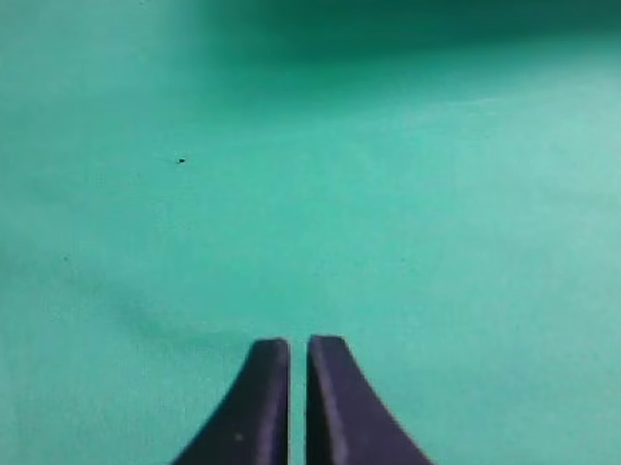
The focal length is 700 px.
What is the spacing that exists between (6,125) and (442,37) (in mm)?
283

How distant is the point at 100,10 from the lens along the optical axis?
21.11 inches

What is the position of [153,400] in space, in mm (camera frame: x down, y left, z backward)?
(65, 61, -272)

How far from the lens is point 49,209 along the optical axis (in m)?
0.36

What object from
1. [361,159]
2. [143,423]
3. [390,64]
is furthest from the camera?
[390,64]

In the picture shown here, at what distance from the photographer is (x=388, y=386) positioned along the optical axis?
0.883 ft

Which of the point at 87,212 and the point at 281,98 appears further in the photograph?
the point at 281,98

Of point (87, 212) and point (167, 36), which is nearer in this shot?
point (87, 212)

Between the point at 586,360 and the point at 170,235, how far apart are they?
19.1 centimetres

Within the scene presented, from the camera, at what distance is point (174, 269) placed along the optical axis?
0.32m

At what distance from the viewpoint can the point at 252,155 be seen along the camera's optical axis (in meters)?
0.38

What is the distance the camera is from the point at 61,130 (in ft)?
1.36

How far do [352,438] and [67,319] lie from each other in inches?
9.71

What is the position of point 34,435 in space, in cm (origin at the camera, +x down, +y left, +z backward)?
(7.6, 10.3, -26.5)

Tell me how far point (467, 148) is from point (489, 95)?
0.176 feet

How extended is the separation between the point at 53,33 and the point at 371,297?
35.1 cm

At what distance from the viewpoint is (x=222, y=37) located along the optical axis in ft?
1.60

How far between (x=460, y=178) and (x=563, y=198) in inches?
1.90

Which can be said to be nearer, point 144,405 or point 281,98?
point 144,405

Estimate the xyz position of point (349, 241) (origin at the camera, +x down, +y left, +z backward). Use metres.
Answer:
(0.004, -0.018, -0.327)

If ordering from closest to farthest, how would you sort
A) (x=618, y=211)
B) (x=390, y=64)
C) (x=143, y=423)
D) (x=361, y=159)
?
1. (x=143, y=423)
2. (x=618, y=211)
3. (x=361, y=159)
4. (x=390, y=64)

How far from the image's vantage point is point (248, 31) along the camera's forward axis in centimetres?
49.3

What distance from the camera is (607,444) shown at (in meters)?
0.25
